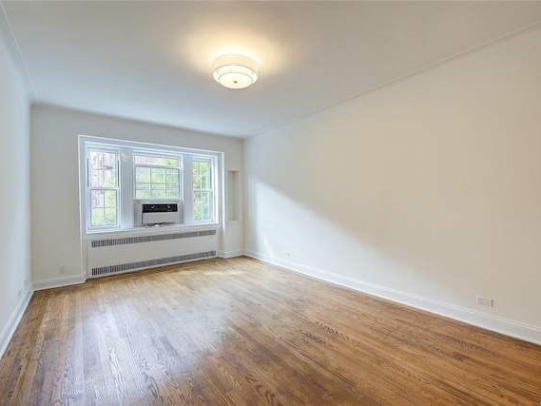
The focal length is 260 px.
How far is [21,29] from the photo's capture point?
217 cm

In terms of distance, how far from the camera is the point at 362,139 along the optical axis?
3611 millimetres

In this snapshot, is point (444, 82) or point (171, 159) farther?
point (171, 159)

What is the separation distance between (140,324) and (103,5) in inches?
113

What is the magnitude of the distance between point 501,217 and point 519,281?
0.60 metres

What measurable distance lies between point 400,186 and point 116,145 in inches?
187

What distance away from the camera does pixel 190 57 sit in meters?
2.61

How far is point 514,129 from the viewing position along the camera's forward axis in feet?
7.79

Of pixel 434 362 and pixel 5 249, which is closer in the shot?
pixel 434 362

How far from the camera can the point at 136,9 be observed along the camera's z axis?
6.47ft

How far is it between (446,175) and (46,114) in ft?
18.0

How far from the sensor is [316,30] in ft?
7.37

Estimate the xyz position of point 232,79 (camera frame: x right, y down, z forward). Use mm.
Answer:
(-389, -1268, 2656)

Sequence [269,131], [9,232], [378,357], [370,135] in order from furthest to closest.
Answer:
[269,131], [370,135], [9,232], [378,357]

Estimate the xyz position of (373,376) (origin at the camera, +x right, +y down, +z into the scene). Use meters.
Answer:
(0.76, 1.28, 1.91)

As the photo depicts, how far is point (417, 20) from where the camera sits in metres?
2.14

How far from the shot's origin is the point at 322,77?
10.1 feet

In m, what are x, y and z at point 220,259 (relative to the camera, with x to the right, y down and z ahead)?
(-1.10, 1.23, 5.68)

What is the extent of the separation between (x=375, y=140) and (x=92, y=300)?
4282 millimetres

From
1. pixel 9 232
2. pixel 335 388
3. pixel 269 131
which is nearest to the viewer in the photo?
pixel 335 388

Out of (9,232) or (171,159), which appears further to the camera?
(171,159)

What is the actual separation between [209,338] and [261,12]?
9.36 feet

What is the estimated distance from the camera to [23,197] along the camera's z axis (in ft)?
10.7
